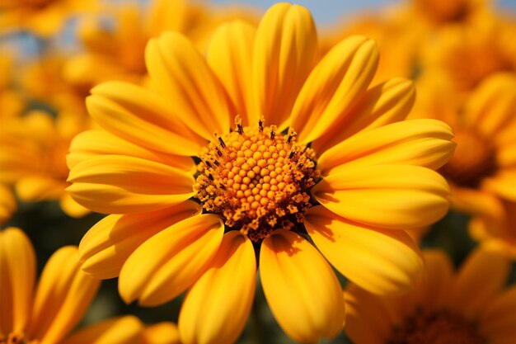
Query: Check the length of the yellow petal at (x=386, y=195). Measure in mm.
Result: Around 21 mm, longest side.
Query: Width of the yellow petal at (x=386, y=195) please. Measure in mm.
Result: Close to 10 mm.
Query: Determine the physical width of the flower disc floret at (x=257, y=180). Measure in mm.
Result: About 20 mm across.
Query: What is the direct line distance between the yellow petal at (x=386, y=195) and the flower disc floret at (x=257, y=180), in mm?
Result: Estimated: 25 mm.
